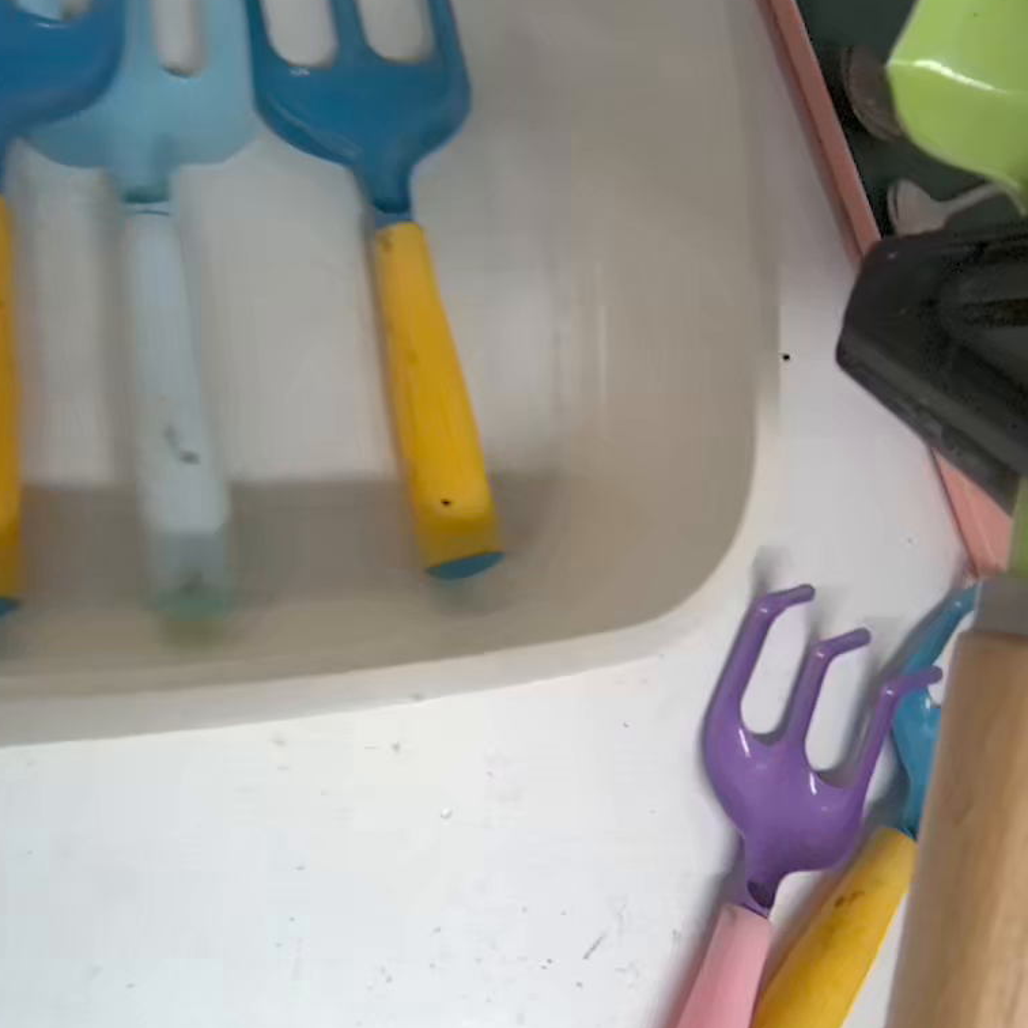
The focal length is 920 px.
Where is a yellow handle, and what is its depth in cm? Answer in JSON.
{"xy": [424, 381], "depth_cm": 27.5}
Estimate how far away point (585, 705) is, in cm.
31.0
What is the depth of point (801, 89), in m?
0.380
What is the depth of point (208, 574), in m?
0.240
